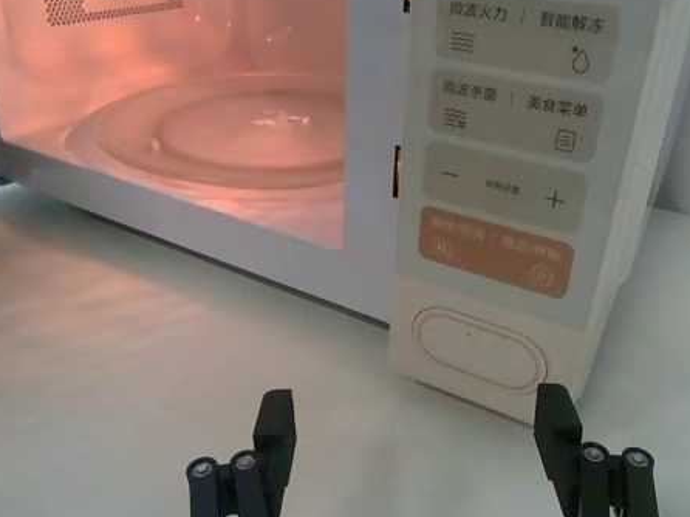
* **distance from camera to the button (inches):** 9.8
